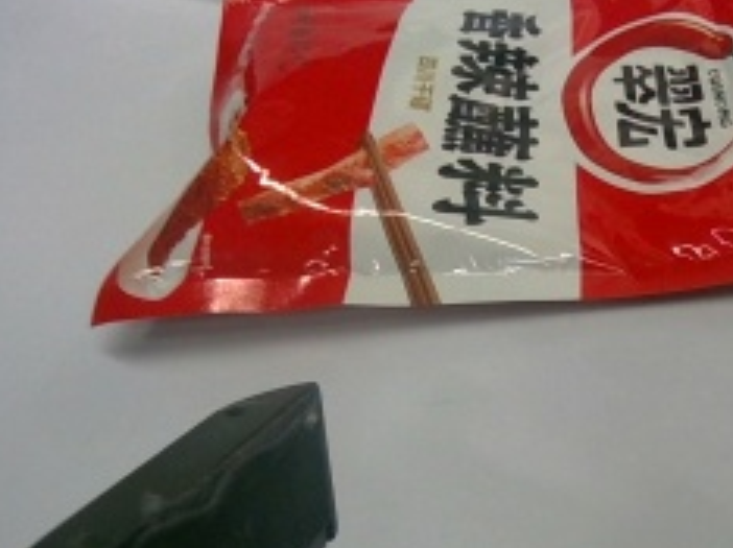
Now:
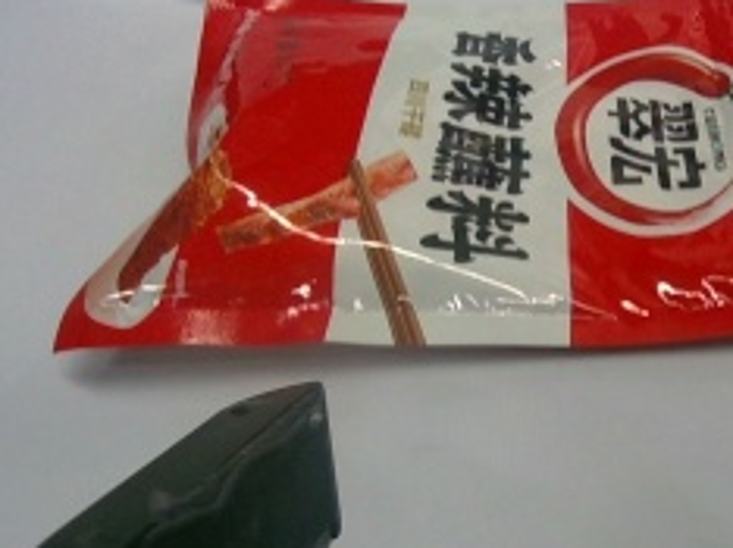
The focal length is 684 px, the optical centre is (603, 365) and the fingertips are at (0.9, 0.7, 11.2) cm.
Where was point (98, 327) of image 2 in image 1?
[131, 300]
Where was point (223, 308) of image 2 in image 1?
[247, 278]
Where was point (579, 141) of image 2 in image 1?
[585, 108]
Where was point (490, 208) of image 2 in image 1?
[499, 173]
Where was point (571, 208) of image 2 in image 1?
[579, 170]
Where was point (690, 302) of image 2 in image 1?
[699, 253]
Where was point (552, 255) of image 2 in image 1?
[562, 215]
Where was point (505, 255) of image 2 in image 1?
[516, 216]
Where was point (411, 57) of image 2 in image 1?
[420, 37]
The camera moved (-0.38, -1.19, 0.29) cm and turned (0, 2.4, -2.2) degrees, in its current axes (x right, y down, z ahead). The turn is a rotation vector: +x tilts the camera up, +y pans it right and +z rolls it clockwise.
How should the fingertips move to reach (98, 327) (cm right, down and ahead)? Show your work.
Match in image 1: (131, 300)
Lens distortion: small
Without the rotation = (131, 300) rotated by (0, -2.4, 2.2) degrees = (90, 279)
Shift in y = 279 - 327 = -48 px
Pixels from centre = 279 - 365 = -86 px
Depth = (focal length × move down - pixels from centre × move ahead) / shift = (684 × (-1.19) - (-86) × 0.29) / (-48) = (-813.96 - (-24.94)) / (-48) = -789.02 / (-48) = 16.4 cm
Right of the camera = (x - centre x) × depth / focal length = (98 - 603) × 16.4 / 684 = -12.1 cm
Down from the camera = (y - centre y) × depth / focal length = (327 - 365) × 16.4 / 684 = -0.9 cm
Offset = (right, down, depth) - fingertips = (-12.1, -0.9, 16.4) - (0.9, 0.7, 11.2) = (-13.0, -1.6, 5.2) cm
Between the fingers? no
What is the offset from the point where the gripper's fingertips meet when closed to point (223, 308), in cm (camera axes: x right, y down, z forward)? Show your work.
Match in image 1: (247, 278)
Lens distortion: small
Without the rotation = (247, 278) rotated by (0, -2.4, 2.2) degrees = (213, 262)
Shift in y = 262 - 308 = -46 px
Pixels from centre = 262 - 365 = -103 px
Depth = (focal length × move down - pixels from centre × move ahead) / shift = (684 × (-1.19) - (-103) × 0.29) / (-46) = (-813.96 - (-29.87)) / (-46) = -784.09 / (-46) = 17.0 cm
Right of the camera = (x - centre x) × depth / focal length = (223 - 603) × 17.0 / 684 = -9.4 cm
Down from the camera = (y - centre y) × depth / focal length = (308 - 365) × 17.0 / 684 = -1.4 cm
Offset = (right, down, depth) - fingertips = (-9.4, -1.4, 17.0) - (0.9, 0.7, 11.2) = (-10.3, -2.1, 5.8) cm
Between the fingers? no
